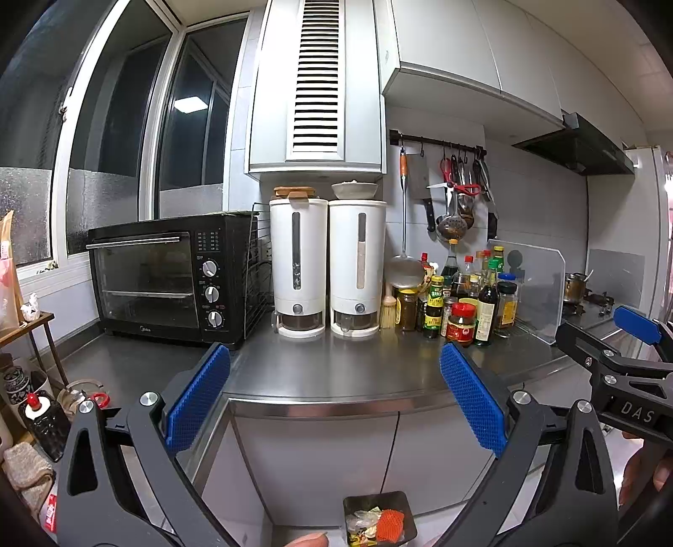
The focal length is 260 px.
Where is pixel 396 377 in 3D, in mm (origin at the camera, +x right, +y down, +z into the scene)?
(134, 236, 532)

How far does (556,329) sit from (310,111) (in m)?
1.015

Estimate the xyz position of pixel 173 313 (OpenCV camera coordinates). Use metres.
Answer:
(-0.447, 0.117, 0.602)

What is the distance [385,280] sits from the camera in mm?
787

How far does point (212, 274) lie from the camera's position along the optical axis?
1.911 ft

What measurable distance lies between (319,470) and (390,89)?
3.689 ft

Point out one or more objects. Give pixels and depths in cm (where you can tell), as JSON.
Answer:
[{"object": "clear splash guard", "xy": [534, 290]}, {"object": "black toaster oven", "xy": [168, 280], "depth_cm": 58.5}, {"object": "wooden side shelf", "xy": [27, 327]}, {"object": "small black bin", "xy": [380, 521]}]

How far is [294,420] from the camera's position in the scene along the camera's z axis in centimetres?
48.1

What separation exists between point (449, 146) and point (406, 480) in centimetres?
113.1

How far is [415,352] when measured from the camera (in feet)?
2.105

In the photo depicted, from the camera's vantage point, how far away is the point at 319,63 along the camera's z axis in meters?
0.670

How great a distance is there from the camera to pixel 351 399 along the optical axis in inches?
18.05

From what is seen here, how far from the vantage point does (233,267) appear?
1.990 ft

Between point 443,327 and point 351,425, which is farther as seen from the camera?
point 443,327

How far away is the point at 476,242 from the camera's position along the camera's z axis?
0.908 m

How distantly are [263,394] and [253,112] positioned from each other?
0.802m

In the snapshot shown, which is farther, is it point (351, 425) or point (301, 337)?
point (301, 337)

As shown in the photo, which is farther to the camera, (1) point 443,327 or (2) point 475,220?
(2) point 475,220
